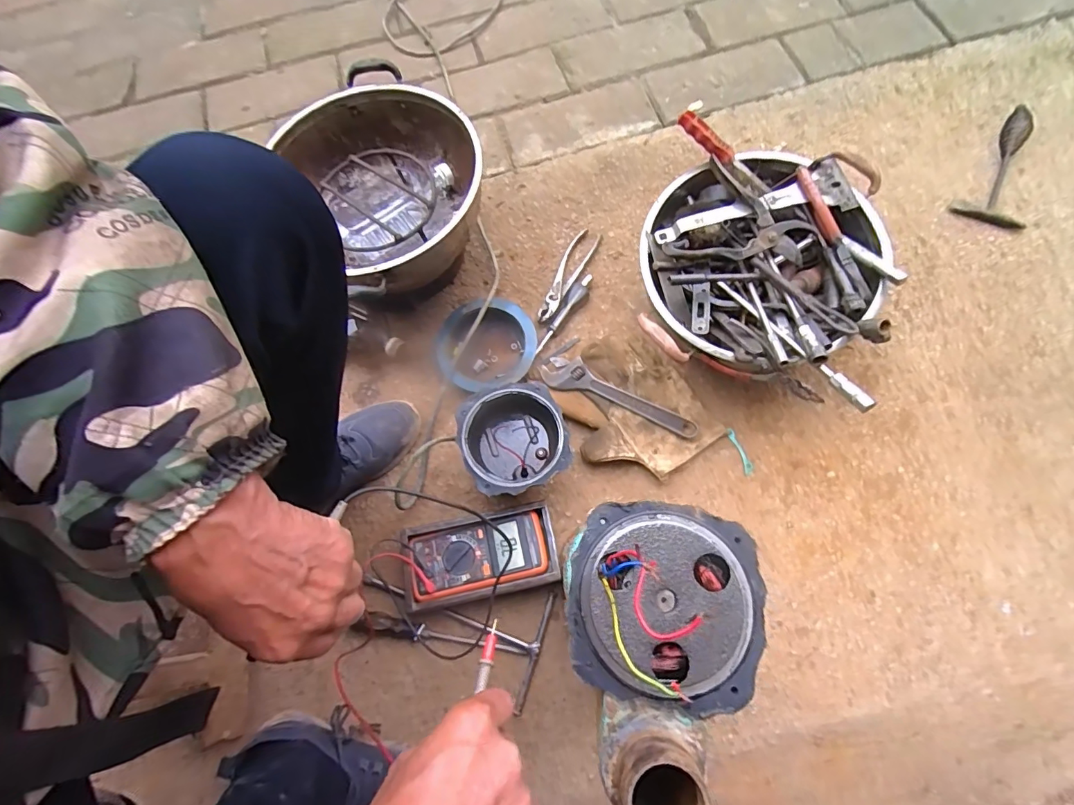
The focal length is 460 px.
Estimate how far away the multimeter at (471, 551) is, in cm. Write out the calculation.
Edge pixels: (404, 578), (556, 546)
Actual size across the line of sight ≈ 21.1 cm
Size in pixels = sqrt((556 - 404)^2 + (578 - 546)^2) = 155 px
Depth = focal length * actual size / size in pixels = 460 * 21.1 / 155 = 62.6 cm
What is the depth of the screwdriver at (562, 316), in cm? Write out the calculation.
Edge pixels: (592, 277), (538, 344)
Actual size across the line of sight ≈ 14.2 cm
Size in pixels = sqrt((592 - 538)^2 + (344 - 277)^2) = 86 px
Depth = focal length * actual size / size in pixels = 460 * 14.2 / 86 = 76.0 cm
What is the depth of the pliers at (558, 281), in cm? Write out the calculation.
Edge pixels: (597, 235), (543, 324)
Actual size across the line of sight ≈ 17.5 cm
Size in pixels = sqrt((597 - 543)^2 + (324 - 235)^2) = 104 px
Depth = focal length * actual size / size in pixels = 460 * 17.5 / 104 = 77.4 cm
